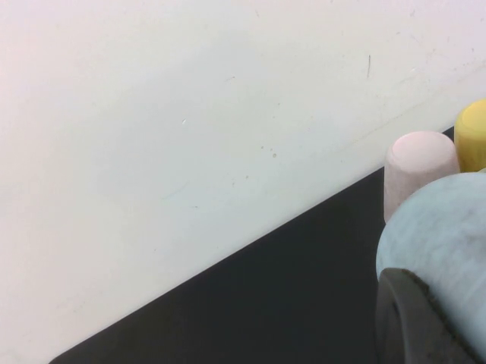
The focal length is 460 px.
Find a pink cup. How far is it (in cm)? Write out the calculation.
Pixel: (418, 171)
Edge pixels: (384, 185), (451, 140)
Apparent size = √((451 − 384)² + (185 − 140)²) = 81 px
Actual size ≈ 7.5 cm
Distance from the camera = focal length × actual size / apparent size = 460 × 7.5 / 81 = 42.6 cm
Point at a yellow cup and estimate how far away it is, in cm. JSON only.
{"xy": [472, 133], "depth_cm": 42.7}
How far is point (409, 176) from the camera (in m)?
0.427
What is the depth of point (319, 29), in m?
0.535
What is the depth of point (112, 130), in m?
0.496
